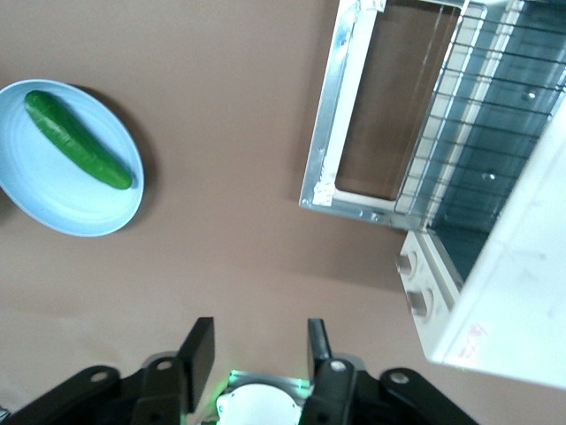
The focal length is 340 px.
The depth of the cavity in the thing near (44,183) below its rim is 16 mm.
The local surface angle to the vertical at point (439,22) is 89°.
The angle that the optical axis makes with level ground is 63°.
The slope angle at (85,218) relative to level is 20°.
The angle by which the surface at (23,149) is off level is 6°.
